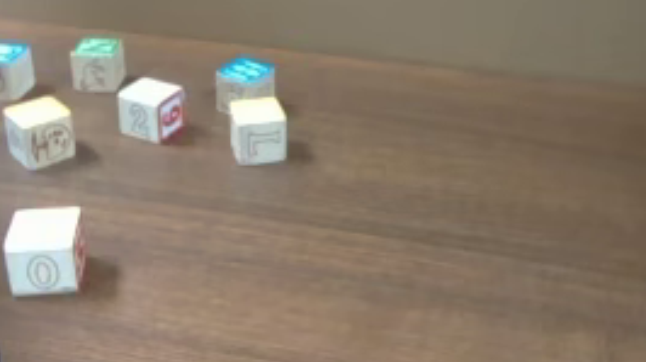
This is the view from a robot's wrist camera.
Q: How far apart are the pale cube at (258,125) and the oval-marked cube at (42,244) in real space, point to point? Tell me briefly.
A: Close to 0.153 m.
Q: Looking at the picture, what's the actual width of the oval-marked cube at (42,244)? Tell me briefly.
A: 0.034 m or so.
